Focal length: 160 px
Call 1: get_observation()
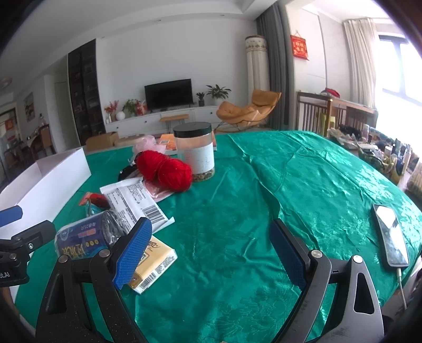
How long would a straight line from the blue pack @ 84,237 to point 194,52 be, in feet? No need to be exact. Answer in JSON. {"value_ft": 10}
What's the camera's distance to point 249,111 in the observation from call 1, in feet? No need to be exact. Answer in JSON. {"value_ft": 6}
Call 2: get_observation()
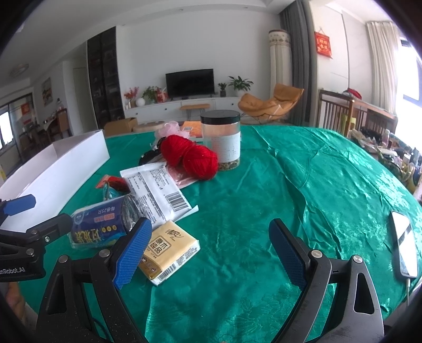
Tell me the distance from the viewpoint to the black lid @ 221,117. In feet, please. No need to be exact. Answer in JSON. {"value_ft": 1}
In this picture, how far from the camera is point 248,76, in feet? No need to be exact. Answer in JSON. {"value_ft": 8}
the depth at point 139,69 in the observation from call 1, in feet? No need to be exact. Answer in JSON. {"value_ft": 8}
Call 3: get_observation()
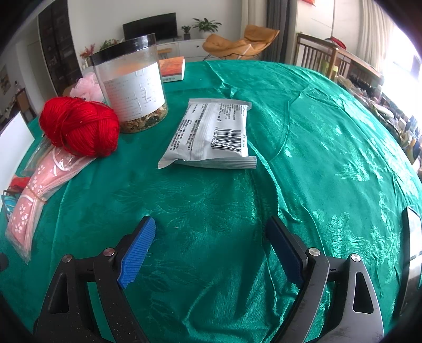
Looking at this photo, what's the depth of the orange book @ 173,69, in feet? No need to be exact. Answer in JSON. {"value_ft": 1}
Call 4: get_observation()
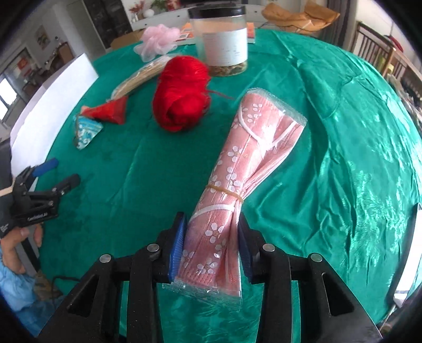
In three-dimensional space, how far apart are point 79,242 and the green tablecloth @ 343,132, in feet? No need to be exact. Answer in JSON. {"value_ft": 1}
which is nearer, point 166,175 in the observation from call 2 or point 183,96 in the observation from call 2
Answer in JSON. {"value": "point 166,175 in the observation from call 2"}
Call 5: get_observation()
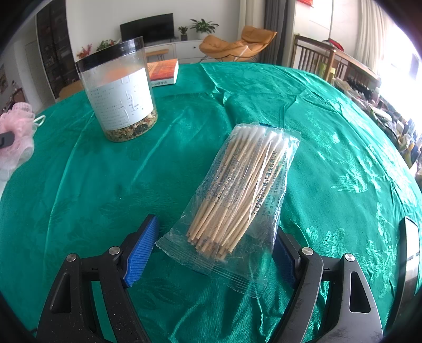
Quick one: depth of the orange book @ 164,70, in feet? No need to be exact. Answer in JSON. {"value_ft": 1}
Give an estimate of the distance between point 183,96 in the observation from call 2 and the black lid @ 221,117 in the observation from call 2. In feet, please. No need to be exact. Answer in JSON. {"value_ft": 9}
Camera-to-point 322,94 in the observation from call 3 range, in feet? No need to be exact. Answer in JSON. {"value_ft": 1}
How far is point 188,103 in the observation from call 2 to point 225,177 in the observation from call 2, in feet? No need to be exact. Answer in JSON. {"value_ft": 9}
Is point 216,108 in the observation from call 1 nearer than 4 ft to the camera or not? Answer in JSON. {"value": false}
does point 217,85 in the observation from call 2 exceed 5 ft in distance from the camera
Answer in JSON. {"value": true}
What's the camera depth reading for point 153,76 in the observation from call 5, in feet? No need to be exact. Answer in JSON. {"value_ft": 1}
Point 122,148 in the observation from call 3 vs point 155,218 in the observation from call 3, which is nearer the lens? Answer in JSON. {"value": "point 155,218 in the observation from call 3"}
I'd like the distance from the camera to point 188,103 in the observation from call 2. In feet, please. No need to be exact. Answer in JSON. {"value_ft": 9}
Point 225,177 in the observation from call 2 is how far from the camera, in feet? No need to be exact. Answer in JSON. {"value_ft": 1}
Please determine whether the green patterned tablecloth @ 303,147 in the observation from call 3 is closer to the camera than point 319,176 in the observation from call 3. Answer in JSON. {"value": false}
